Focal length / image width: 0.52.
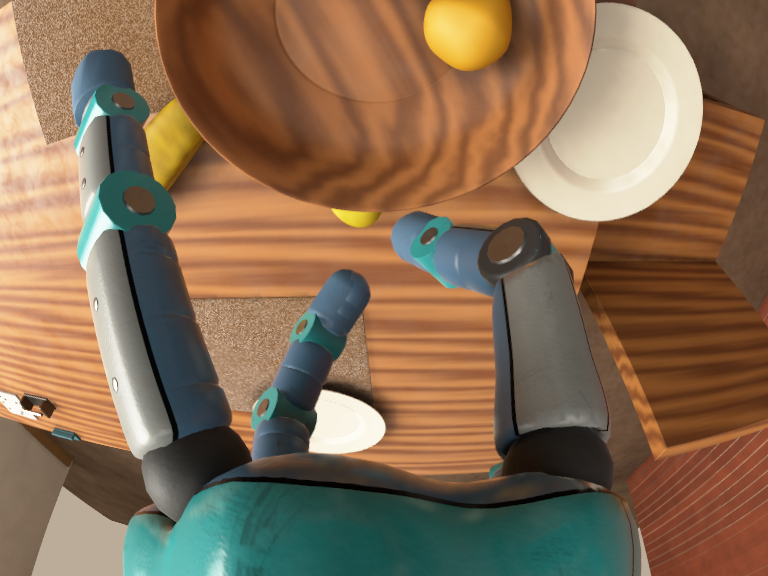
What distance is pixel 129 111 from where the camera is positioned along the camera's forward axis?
0.06 metres

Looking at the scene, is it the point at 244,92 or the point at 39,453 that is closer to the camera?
the point at 244,92

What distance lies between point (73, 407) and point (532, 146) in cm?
119.8

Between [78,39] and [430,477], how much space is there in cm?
288.6

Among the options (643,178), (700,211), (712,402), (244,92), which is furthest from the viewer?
(700,211)

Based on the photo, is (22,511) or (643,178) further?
(22,511)

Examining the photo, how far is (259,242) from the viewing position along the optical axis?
0.49 metres

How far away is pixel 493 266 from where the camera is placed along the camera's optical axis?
0.237 ft

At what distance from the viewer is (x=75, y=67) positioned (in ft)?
1.06

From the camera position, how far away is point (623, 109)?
358 mm

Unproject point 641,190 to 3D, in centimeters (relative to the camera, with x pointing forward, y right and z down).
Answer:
(40.8, 31.6, -11.9)

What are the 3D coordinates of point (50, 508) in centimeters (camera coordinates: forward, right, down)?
(259.4, -340.1, 224.9)

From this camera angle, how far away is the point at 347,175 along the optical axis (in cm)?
37.1

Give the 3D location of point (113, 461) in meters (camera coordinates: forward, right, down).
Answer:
(2.910, -2.559, 1.641)

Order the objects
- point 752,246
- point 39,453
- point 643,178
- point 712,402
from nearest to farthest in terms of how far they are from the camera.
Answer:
1. point 643,178
2. point 712,402
3. point 752,246
4. point 39,453

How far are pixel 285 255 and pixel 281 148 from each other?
0.17 metres

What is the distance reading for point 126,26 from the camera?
304 millimetres

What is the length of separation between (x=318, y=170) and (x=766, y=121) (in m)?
1.72

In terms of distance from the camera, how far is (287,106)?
1.168 feet

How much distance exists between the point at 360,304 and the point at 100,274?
86 mm

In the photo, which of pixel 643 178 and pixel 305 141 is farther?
pixel 643 178

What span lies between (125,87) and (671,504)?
11.401 ft

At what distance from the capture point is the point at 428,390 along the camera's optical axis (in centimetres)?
68.1
